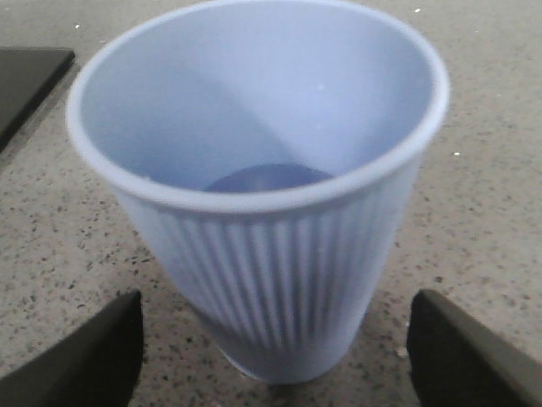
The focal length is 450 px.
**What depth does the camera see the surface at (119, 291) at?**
About 193 millimetres.

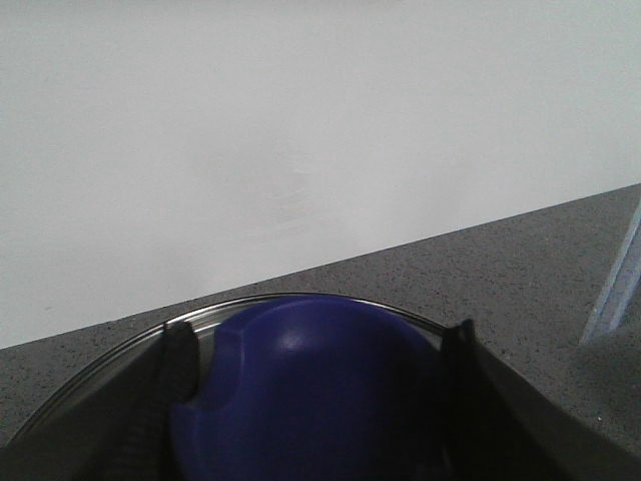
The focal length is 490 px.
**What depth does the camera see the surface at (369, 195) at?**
About 432 millimetres.

